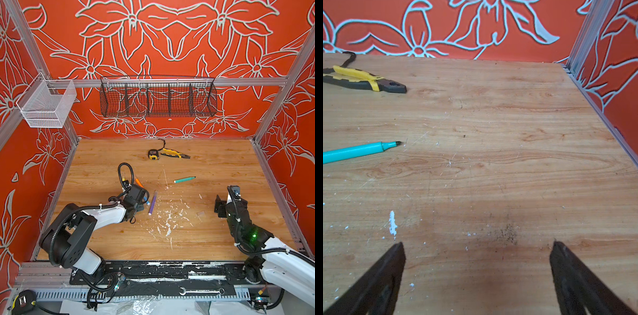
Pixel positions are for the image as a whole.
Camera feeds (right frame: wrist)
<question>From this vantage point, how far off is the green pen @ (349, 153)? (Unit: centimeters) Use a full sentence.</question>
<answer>The distance from the camera to the green pen @ (349, 153) comes out to 25.9 centimeters.</answer>
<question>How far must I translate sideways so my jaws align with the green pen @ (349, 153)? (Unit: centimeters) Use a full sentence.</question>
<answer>I need to move sideways to line up with the green pen @ (349, 153), and the move is 18.2 centimeters left.</answer>
